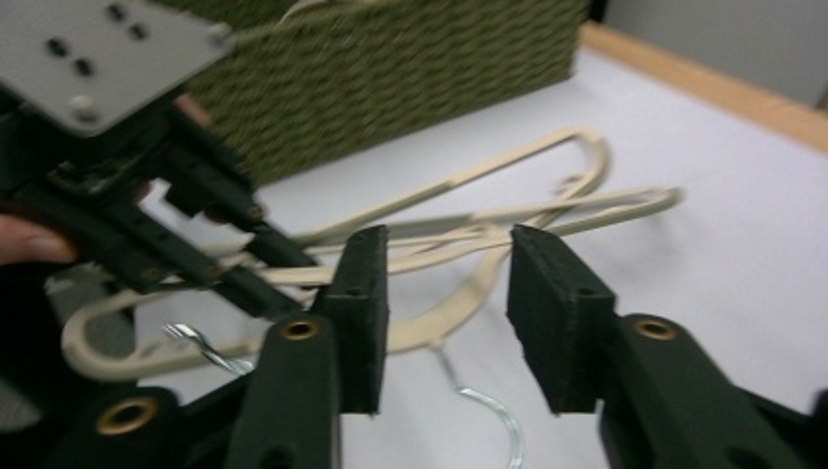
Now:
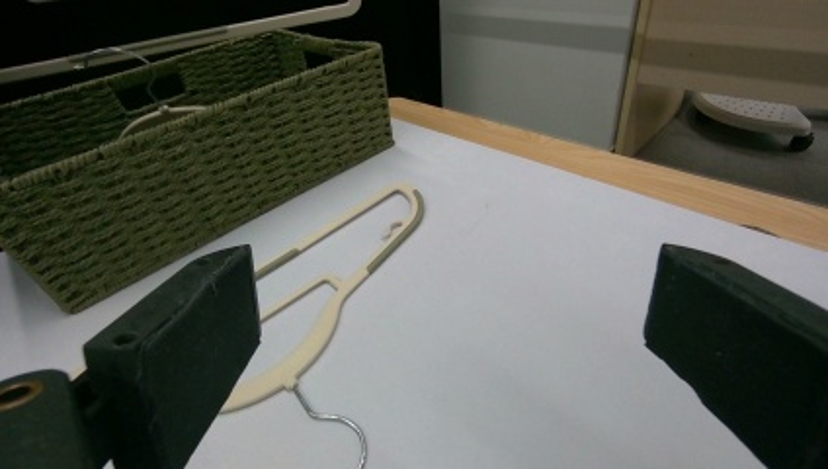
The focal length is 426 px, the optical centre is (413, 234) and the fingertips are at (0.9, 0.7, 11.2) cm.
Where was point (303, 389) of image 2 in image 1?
[449, 353]
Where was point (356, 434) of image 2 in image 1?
[506, 427]
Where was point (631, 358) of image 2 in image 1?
out of view
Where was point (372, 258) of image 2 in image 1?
[540, 214]
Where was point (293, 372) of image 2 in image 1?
[441, 330]
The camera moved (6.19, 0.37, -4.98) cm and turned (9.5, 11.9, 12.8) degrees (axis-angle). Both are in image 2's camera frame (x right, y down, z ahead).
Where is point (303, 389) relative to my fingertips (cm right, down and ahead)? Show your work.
Same point in image 1: (449, 353)
Lens distortion: small
With the camera's turn undone = (449, 353) rotated by (-9.5, -11.9, -12.8) degrees = (396, 431)
Shift in x = 396 - 303 = 93 px
Pixels from centre = 396 - 413 = -17 px
Depth = (focal length * move right - pixels from centre * move ahead) / shift = (426 * 6.19 - (-17) * (-4.98)) / 93 = (2636.94 - 84.66) / 93 = 2552.28 / 93 = 27.4 cm
Right of the camera = (x - centre x) * depth / focal length = (303 - 413) * 27.4 / 426 = -7.1 cm
Down from the camera = (y - centre y) * depth / focal length = (389 - 234) * 27.4 / 426 = 10.0 cm
From the fingertips = (right, down, depth) - fingertips = (-7.1, 10.0, 27.4) - (0.9, 0.7, 11.2) = (-8.0, 9.3, 16.2) cm
Between the fingers? no
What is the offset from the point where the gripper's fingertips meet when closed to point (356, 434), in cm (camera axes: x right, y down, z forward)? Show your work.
Same point in image 1: (506, 427)
Lens distortion: small
With the camera's turn undone = (506, 427) rotated by (-9.5, -11.9, -12.8) degrees = (471, 493)
Shift in x = 471 - 356 = 115 px
Pixels from centre = 471 - 413 = 58 px
Depth = (focal length * move right - pixels from centre * move ahead) / shift = (426 * 6.19 - 58 * (-4.98)) / 115 = (2636.94 - (-288.84)) / 115 = 2925.78 / 115 = 25.4 cm
Right of the camera = (x - centre x) * depth / focal length = (356 - 413) * 25.4 / 426 = -3.4 cm
Down from the camera = (y - centre y) * depth / focal length = (434 - 234) * 25.4 / 426 = 11.9 cm
From the fingertips = (right, down, depth) - fingertips = (-3.4, 11.9, 25.4) - (0.9, 0.7, 11.2) = (-4.3, 11.2, 14.2) cm
Between the fingers? no
